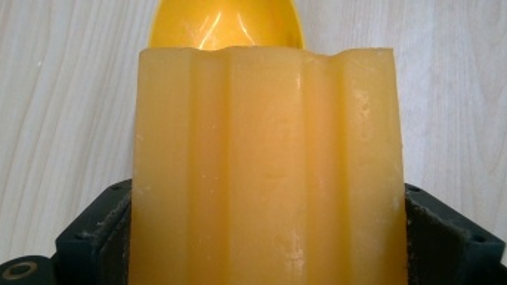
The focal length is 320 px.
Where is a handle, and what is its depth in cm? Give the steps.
Position in the image: (266, 205)
Edge pixels: (132, 177), (402, 177)
Size in pixels = 402 − 132 = 270 px
Actual size ≈ 6.7 cm
Depth = focal length × actual size ÷ size in pixels = 320 × 6.7 ÷ 270 = 7.9 cm
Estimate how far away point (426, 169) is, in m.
0.193
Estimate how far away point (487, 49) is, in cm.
20.0
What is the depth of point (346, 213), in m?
0.077
